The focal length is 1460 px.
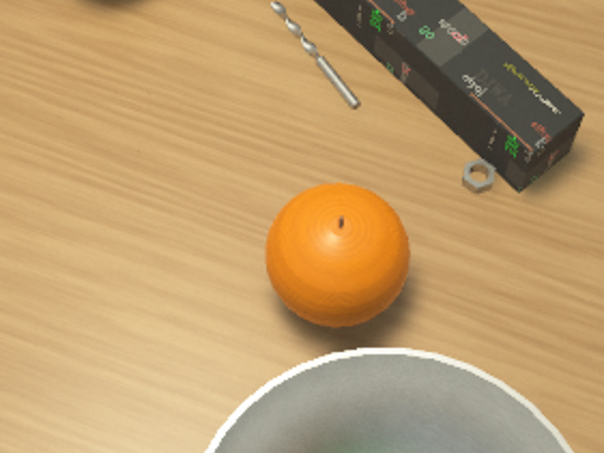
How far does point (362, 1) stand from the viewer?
799mm

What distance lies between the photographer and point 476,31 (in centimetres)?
78.9

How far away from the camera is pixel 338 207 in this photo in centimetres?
71.9

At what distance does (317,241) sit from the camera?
2.333 ft

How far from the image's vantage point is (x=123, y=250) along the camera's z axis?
0.778m

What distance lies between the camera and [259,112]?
816 millimetres

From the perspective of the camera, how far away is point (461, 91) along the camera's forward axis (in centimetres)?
77.5

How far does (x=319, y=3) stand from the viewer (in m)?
0.844
